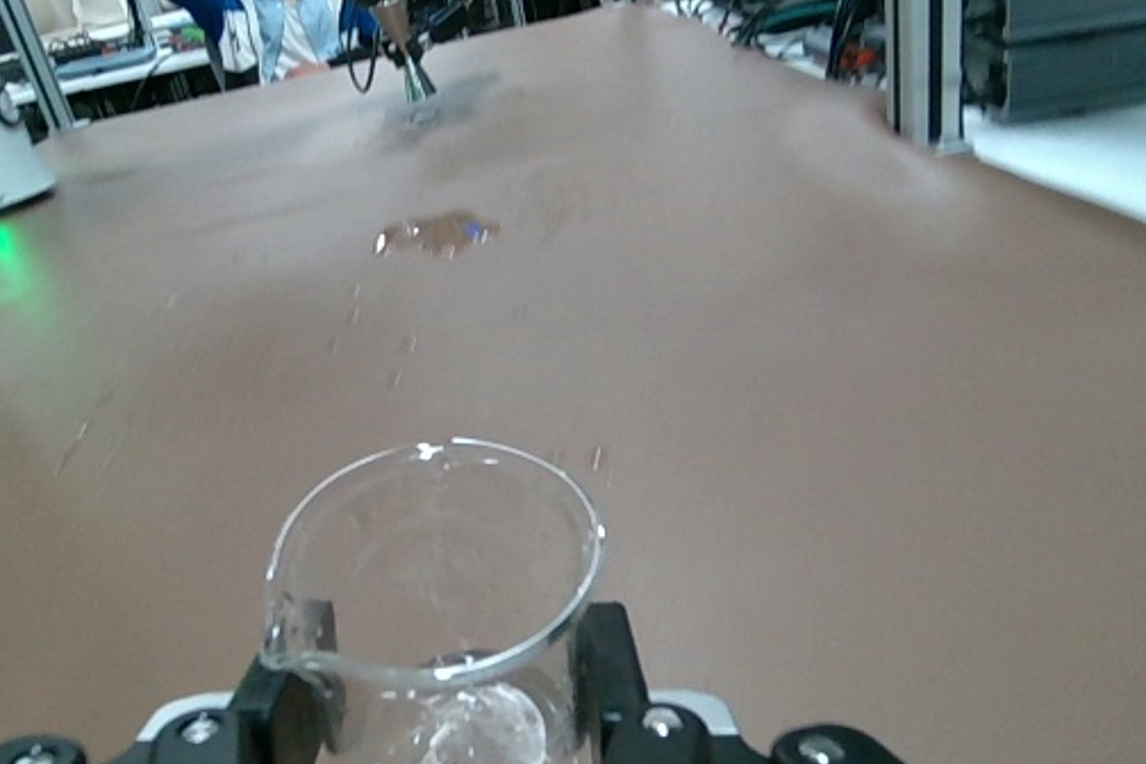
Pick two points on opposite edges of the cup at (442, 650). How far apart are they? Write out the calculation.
True span ~ 4.9 cm
Endpoints: (262, 645), (578, 655)
Span in the image = sqrt((578 - 262)**2 + (655 - 645)**2) = 316 px
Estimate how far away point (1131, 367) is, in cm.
38.2
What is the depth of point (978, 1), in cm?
71.8
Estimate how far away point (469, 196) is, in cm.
80.3
